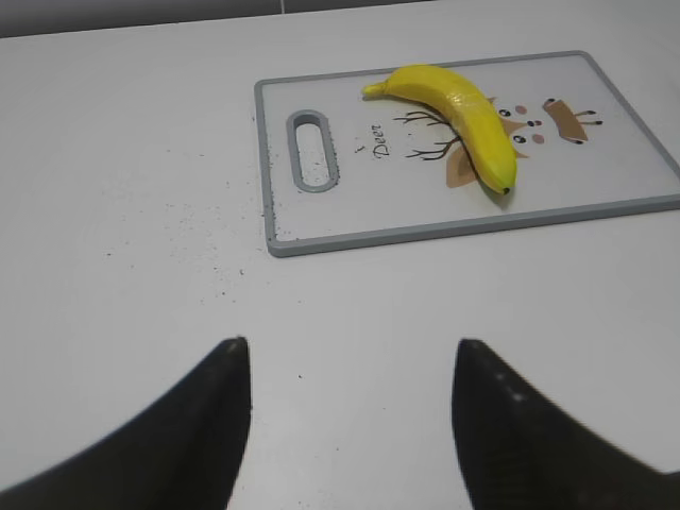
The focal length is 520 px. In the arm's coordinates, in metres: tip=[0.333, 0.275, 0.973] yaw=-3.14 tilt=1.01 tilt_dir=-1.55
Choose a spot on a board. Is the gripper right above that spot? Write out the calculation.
Board: pixel (351, 228)
Where the gripper would land: below the picture
Offset right in the picture ≈ -0.001 m
Offset up in the picture ≈ 0.216 m
Picture right, in the arm's axes = (cos(yaw), sin(yaw)) = (cos(-3.14), sin(-3.14)) = (-1.000, -0.002)
Picture up, in the arm's axes = (-sin(yaw), cos(yaw)) = (0.002, -1.000)
Move = offset right × picture right + offset up × picture up = -0.001 × (-1.000, -0.002) + 0.216 × (0.002, -1.000) = (0.001, -0.216) m
New position = tip + move = (0.333, 0.275) + (0.001, -0.216) = (0.334, 0.059) m
Length of the move = √(0.001² + (-0.216)²) = 0.216 m
Lined up (within 0.02 m)? 0.216 ≥ 0.02, so no
